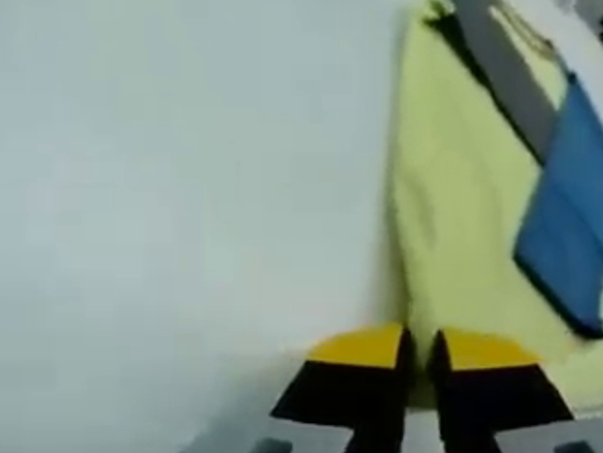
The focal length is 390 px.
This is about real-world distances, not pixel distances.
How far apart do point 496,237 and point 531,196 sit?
0.197ft

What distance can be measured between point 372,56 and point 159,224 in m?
0.142

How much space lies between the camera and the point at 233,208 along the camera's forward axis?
0.125 metres

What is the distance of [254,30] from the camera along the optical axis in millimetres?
156

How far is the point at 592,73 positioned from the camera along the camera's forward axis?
55.3cm

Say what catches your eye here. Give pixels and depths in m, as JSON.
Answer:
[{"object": "grey strip", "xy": [507, 73], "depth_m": 0.262}, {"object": "yellow garment", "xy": [467, 195], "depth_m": 0.176}, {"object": "blue panel", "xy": [578, 209], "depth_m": 0.233}, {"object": "white table", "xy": [97, 80], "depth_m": 0.114}]

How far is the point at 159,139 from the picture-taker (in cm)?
12.0

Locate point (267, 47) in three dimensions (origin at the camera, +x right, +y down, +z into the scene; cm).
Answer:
(-1.8, -7.4, 15.5)

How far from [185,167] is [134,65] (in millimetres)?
42

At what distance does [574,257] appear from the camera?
202 millimetres

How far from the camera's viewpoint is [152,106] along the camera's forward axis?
4.80 inches

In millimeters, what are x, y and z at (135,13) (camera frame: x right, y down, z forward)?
(-70, -75, 128)

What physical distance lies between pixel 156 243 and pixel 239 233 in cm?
2.7

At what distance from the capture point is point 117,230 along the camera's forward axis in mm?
104

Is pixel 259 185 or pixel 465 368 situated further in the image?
pixel 259 185

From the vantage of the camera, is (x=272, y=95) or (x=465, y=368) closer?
(x=465, y=368)

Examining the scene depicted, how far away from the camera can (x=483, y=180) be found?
0.189 metres

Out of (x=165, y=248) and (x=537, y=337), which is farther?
(x=537, y=337)
